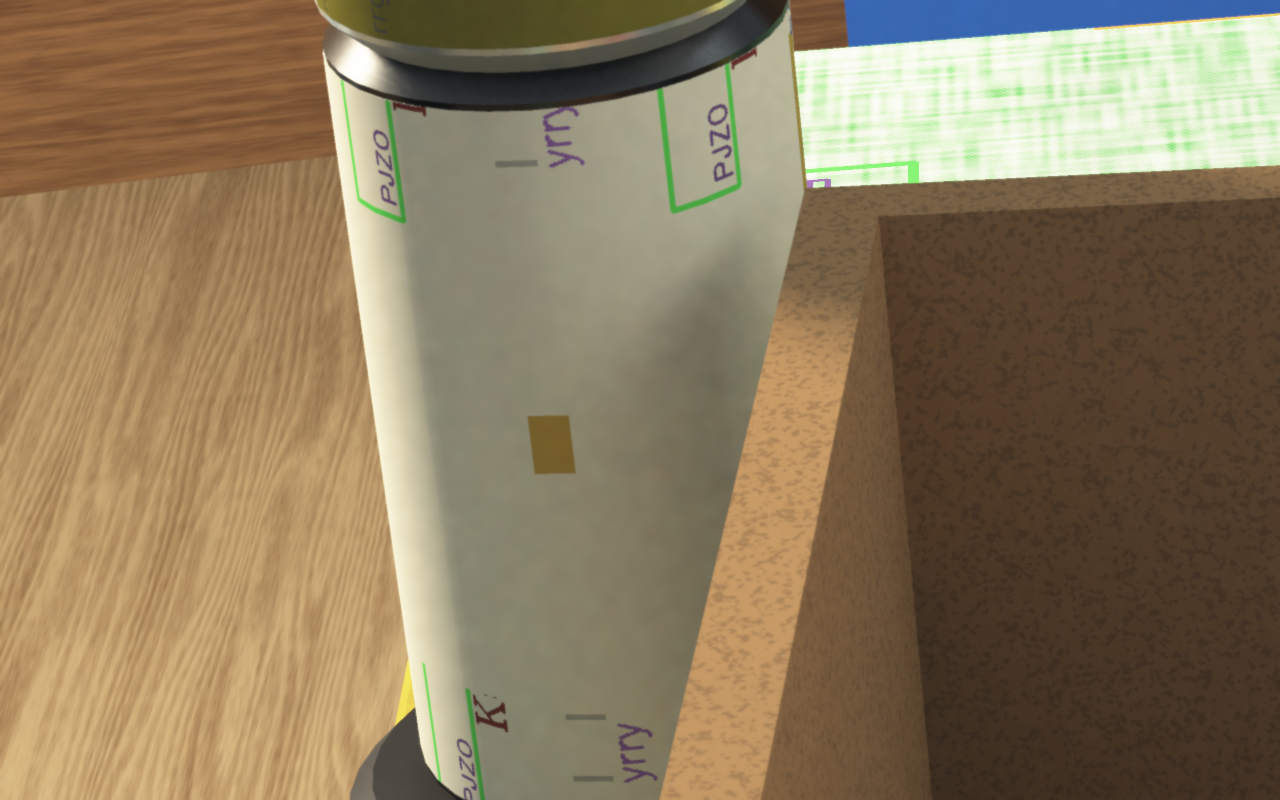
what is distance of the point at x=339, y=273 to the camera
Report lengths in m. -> about 3.033 m
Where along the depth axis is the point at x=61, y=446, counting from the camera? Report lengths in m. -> about 2.850 m
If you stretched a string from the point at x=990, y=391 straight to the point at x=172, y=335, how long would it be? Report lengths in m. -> about 2.314 m
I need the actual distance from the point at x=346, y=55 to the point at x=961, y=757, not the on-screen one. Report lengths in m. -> about 0.132 m
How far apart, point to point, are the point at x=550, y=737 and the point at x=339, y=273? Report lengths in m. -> about 2.322 m
